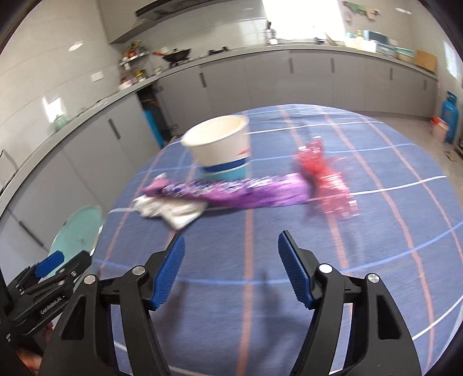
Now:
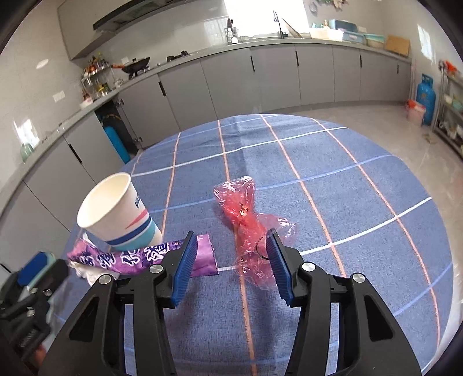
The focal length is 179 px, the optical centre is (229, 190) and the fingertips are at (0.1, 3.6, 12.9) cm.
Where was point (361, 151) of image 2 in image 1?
[394, 139]
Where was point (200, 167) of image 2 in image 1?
[273, 136]
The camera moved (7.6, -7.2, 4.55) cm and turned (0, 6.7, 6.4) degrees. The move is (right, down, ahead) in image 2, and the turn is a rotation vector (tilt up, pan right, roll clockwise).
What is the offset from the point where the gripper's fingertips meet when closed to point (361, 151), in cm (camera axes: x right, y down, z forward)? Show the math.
Same point in image 1: (394, 139)
Lens distortion: too large to triangulate
Depth ≈ 20.6 cm
Right of the camera ≈ 19.4 cm
Down from the camera ≈ -5.6 cm
From the fingertips = (right, down, depth) − fingertips = (19.4, -5.6, 20.6) − (0.1, 3.6, 12.9) = (19.3, -9.2, 7.7) cm
Would the fingertips close on that exact spot? no
